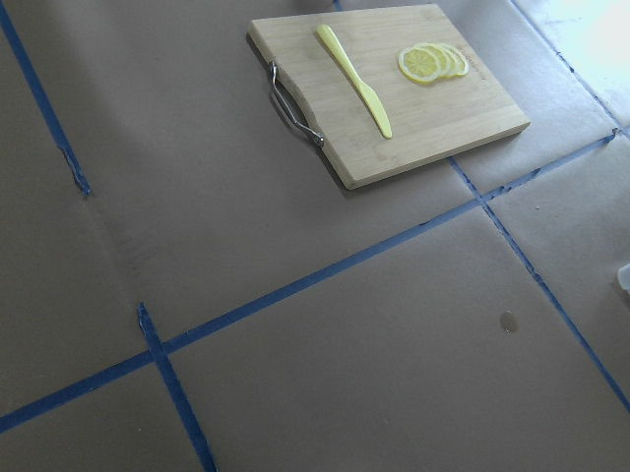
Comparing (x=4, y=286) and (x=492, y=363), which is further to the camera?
(x=492, y=363)

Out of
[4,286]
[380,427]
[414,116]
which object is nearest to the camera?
[4,286]

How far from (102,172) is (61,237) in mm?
70

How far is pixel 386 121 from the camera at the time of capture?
0.528 m

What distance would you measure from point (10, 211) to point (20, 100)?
0.114 m

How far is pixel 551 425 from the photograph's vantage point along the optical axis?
43.8cm

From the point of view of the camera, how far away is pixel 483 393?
429mm

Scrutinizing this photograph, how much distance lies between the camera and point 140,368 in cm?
33.7

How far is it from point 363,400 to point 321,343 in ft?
0.193

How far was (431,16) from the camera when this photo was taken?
672mm

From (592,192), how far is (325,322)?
469 millimetres

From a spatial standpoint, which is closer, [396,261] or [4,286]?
[4,286]

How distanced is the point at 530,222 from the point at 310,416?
1.225 ft

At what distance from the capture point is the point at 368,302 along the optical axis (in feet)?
1.416

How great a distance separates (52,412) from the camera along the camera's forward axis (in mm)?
305

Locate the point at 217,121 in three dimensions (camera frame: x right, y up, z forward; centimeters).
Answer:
(-10.0, 12.0, 46.7)

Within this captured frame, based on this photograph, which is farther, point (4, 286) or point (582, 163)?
point (582, 163)

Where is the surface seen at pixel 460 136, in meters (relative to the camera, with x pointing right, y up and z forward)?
(0.179, 0.127, 0.566)

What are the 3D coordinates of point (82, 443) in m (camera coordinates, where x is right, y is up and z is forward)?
(-0.155, -0.136, 0.303)

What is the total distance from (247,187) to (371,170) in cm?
13.4

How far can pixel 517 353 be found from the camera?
0.464m

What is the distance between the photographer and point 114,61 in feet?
1.499

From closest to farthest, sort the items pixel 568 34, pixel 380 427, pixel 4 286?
pixel 4 286 < pixel 380 427 < pixel 568 34
